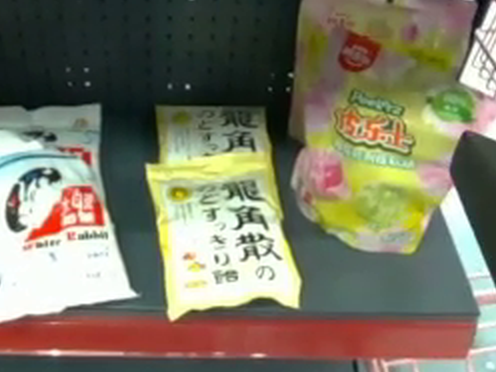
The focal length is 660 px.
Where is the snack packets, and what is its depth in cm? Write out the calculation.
Pixel: (229, 217)
Endpoints: (161, 245), (280, 227)
Size in the image = √((280 − 161)² + (245 − 227)²) = 120 px
Physical size ≈ 11.5 cm
Depth = focal length × physical size ÷ size in the image = 660 × 11.5 ÷ 120 = 63.2 cm
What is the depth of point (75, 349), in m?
0.599
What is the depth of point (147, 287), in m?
0.611
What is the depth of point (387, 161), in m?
0.584
